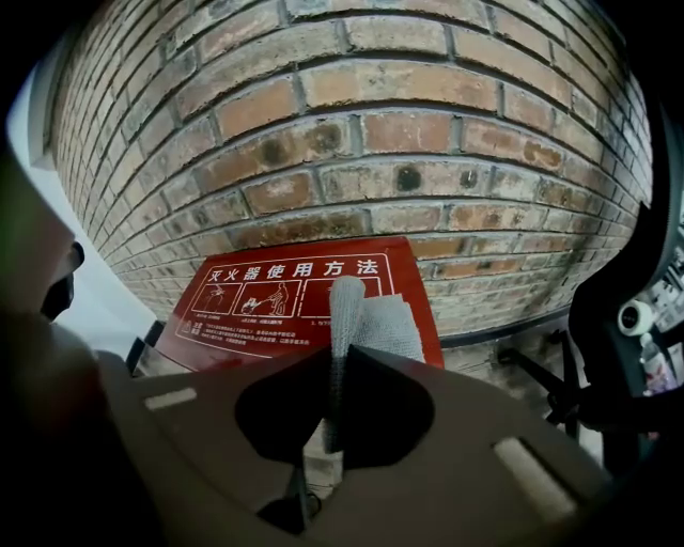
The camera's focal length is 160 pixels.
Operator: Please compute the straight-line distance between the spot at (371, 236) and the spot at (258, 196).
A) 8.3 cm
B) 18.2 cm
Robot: B) 18.2 cm
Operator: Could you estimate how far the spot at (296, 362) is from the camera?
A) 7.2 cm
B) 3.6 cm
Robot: A) 7.2 cm
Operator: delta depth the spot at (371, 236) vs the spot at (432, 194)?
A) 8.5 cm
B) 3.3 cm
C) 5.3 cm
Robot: C) 5.3 cm
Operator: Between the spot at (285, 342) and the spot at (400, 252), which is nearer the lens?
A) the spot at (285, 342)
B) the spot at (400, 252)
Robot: A) the spot at (285, 342)
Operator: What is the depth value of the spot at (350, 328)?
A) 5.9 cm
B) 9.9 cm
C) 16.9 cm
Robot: B) 9.9 cm
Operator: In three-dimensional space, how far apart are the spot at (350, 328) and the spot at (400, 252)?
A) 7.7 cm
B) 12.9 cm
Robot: B) 12.9 cm
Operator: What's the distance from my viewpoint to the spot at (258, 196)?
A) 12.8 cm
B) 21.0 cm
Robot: B) 21.0 cm
